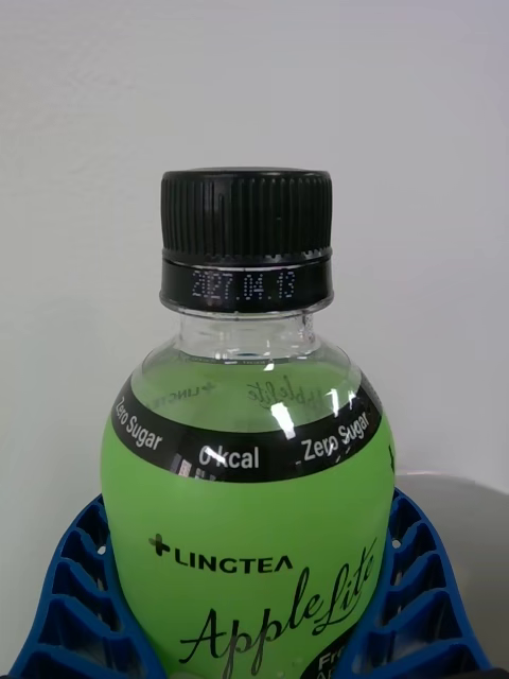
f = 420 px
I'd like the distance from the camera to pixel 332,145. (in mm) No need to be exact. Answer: 267 mm
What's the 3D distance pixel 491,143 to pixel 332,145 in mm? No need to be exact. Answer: 143 mm
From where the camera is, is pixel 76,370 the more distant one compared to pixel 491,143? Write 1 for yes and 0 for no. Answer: 0
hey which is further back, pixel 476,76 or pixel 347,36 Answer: pixel 476,76
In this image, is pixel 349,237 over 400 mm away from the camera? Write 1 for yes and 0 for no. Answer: 0
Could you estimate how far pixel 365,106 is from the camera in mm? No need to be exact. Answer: 267 mm
